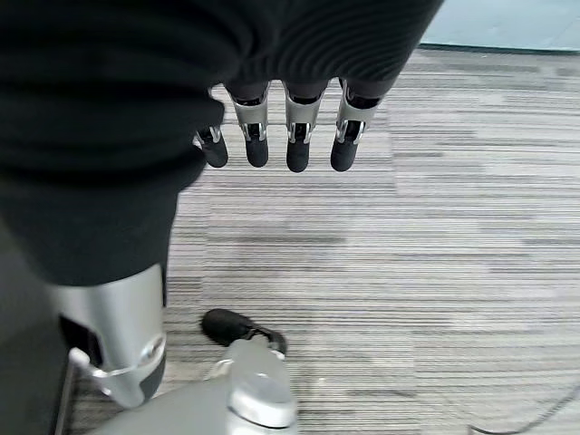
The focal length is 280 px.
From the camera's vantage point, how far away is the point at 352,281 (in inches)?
24.02

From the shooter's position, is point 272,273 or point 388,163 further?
point 388,163

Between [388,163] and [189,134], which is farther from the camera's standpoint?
[388,163]

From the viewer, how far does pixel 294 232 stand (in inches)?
25.47

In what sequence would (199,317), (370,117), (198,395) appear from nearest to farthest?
(370,117), (198,395), (199,317)

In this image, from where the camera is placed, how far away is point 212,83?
67 millimetres

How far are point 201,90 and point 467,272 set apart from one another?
704mm

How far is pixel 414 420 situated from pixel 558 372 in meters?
0.305

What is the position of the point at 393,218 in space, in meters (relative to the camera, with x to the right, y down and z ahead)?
(0.264, -0.030, 0.654)

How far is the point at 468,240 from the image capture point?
2.092 feet

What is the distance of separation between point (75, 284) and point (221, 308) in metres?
0.563

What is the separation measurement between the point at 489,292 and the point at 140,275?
0.725 m

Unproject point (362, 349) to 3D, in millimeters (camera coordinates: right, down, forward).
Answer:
(166, 232, 568)

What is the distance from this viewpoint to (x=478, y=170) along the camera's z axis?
692 mm

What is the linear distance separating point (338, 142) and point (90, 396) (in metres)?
0.647

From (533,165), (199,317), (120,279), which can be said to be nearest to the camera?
(120,279)

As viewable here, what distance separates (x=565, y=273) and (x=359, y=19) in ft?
2.682

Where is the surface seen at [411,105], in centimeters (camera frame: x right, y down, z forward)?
(35.0, -33.0, 75.2)

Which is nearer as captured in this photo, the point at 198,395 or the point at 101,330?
the point at 101,330

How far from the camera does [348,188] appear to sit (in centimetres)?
67.9

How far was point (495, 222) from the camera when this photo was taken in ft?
2.134

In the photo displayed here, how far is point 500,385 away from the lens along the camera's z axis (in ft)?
1.791

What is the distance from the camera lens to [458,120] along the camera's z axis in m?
0.737
